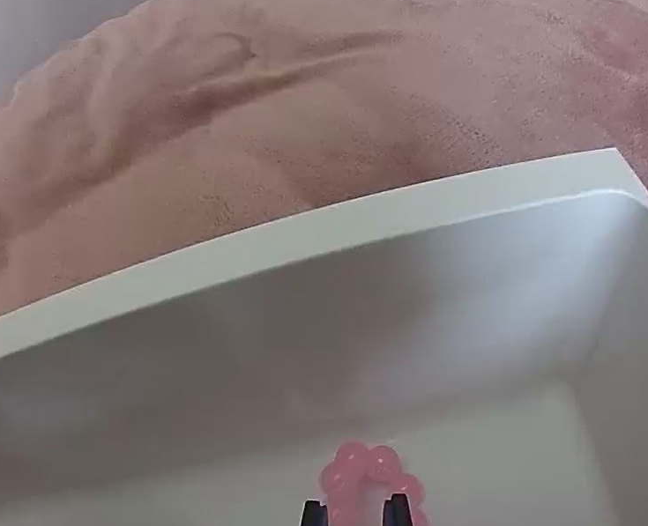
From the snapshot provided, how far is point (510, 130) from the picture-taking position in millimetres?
271

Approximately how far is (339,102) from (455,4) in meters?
0.140

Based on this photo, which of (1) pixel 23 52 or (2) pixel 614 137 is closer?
(2) pixel 614 137

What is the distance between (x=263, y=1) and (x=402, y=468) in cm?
36.2

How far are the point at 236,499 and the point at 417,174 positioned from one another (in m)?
0.168

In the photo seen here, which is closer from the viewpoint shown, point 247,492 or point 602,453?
point 602,453

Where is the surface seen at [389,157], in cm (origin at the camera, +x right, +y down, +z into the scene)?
(3.2, -5.4, 27.0)

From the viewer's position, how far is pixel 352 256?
0.397ft

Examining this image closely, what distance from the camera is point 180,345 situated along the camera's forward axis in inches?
5.30

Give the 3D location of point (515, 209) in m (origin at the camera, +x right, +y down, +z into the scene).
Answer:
(0.042, -0.013, 0.117)

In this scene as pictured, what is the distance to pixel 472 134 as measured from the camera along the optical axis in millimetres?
272

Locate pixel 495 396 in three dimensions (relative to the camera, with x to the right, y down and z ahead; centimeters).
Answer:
(6.1, 4.6, 18.2)

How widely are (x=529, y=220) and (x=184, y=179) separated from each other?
21.4 centimetres

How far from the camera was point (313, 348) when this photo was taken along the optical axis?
0.145m

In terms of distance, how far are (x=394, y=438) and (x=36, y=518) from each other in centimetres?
16.1

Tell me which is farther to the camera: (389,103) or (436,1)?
(436,1)

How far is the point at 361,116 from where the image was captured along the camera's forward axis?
0.295m

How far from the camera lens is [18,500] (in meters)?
0.194

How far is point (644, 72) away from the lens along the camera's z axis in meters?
0.293

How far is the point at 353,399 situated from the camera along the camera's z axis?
170 millimetres

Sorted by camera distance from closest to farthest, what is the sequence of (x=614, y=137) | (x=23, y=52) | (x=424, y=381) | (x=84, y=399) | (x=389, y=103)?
(x=84, y=399) < (x=424, y=381) < (x=614, y=137) < (x=389, y=103) < (x=23, y=52)

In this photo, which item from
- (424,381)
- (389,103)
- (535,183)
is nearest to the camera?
(535,183)

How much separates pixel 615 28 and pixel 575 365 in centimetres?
29.0
